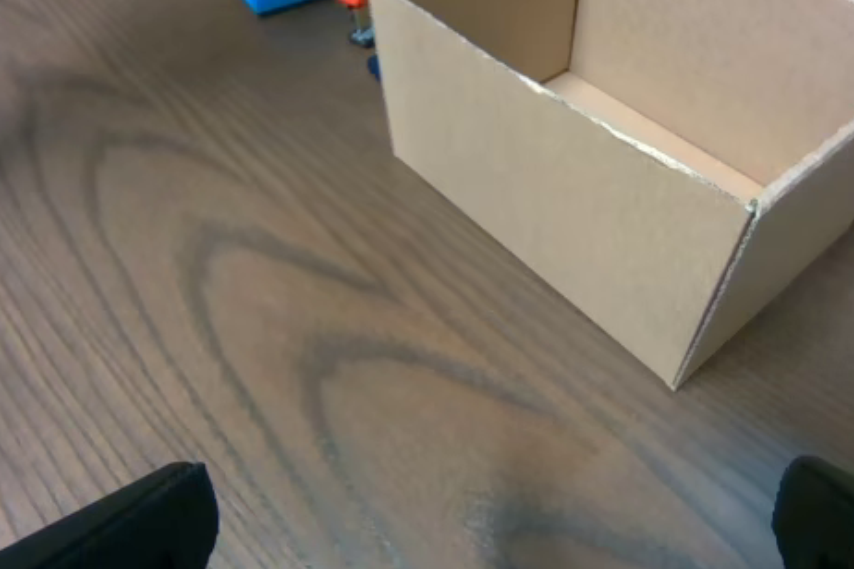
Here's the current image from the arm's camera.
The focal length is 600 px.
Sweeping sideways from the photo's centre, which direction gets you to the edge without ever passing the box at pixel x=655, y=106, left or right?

left

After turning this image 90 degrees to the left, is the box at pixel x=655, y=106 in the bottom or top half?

top

